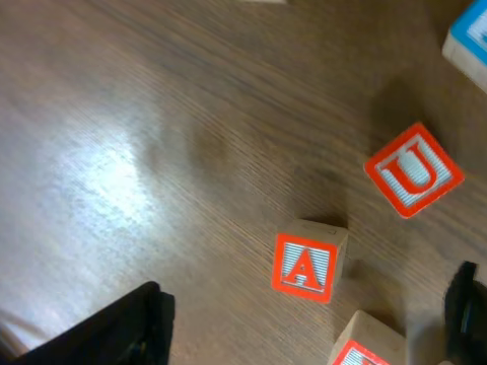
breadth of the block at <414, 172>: 0.030 metres
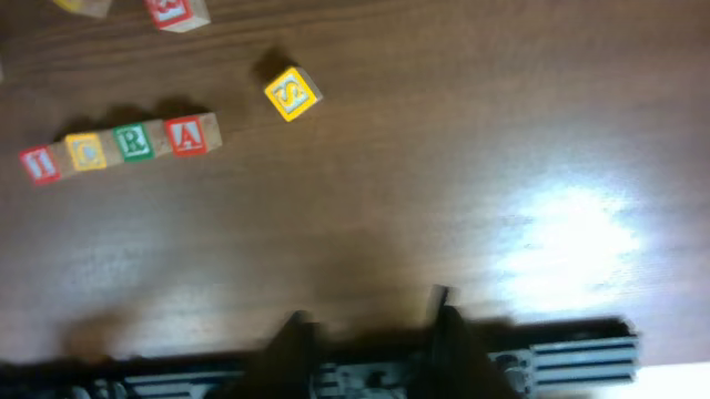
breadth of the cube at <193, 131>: 0.039 metres
